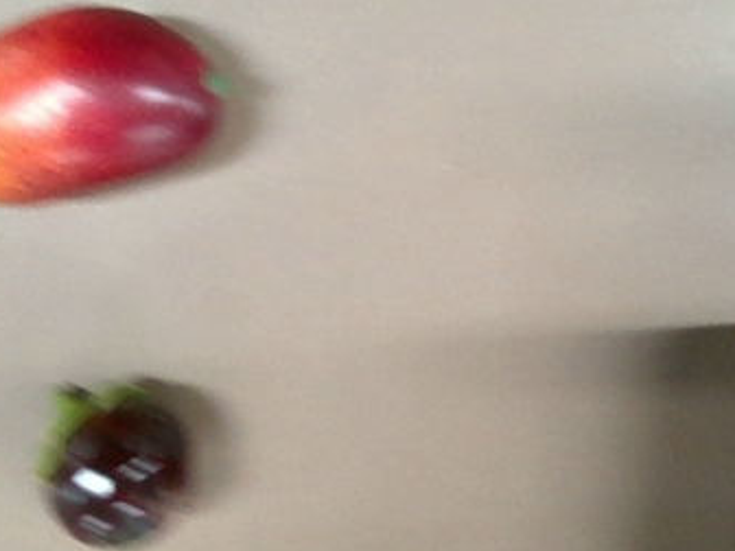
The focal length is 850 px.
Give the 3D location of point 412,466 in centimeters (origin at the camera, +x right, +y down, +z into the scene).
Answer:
(2.0, 8.4, 36.7)

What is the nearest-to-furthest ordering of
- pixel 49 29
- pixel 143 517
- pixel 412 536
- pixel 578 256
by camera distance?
pixel 49 29
pixel 143 517
pixel 578 256
pixel 412 536

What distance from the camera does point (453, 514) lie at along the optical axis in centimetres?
37.1

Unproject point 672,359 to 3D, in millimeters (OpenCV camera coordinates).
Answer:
(128, 36, 353)

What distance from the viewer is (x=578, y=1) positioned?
0.33 meters

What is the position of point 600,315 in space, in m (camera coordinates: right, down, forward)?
(0.097, 0.017, 0.350)

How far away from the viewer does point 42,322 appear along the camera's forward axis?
14.29 inches

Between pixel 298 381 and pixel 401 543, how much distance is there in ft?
0.29

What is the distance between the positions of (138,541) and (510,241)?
7.55 inches

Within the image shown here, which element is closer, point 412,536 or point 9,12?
point 9,12

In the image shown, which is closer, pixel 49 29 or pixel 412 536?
pixel 49 29

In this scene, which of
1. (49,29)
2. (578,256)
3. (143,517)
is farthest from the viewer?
(578,256)

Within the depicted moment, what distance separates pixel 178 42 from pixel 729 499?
0.29 m

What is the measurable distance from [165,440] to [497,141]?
0.18 m

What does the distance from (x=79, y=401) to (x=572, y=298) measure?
0.21 meters

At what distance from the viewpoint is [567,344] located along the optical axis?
35.3 cm

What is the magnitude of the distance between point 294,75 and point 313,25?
20mm

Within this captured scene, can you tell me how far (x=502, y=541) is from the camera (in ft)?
1.22

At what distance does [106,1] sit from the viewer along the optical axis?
33.7 cm

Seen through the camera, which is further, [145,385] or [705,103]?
[145,385]

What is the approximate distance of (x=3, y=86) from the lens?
0.29 meters

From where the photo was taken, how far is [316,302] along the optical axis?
35.5 cm

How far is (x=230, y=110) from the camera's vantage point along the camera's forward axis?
1.121 feet
